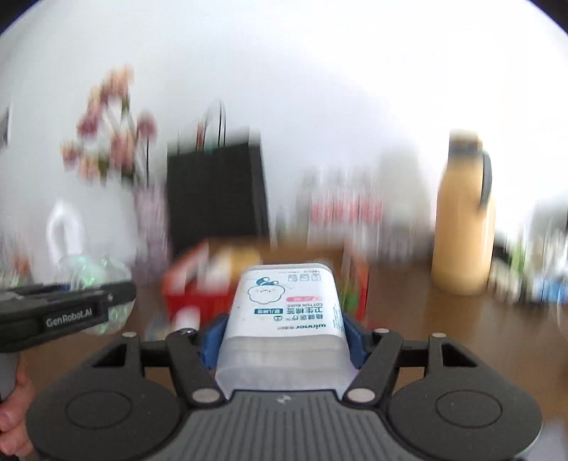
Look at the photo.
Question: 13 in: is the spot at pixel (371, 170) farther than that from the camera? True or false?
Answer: True.

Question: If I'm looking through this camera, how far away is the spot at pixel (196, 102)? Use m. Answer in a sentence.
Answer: The spot at pixel (196, 102) is at a depth of 0.655 m.

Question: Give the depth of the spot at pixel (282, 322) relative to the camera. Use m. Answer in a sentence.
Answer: The spot at pixel (282, 322) is at a depth of 0.108 m.

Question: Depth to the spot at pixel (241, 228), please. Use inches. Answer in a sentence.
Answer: The camera sees the spot at pixel (241, 228) at a depth of 24.7 in.

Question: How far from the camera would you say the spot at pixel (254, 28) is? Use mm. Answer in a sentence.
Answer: The depth of the spot at pixel (254, 28) is 550 mm.

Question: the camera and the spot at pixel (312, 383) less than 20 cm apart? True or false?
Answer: True.

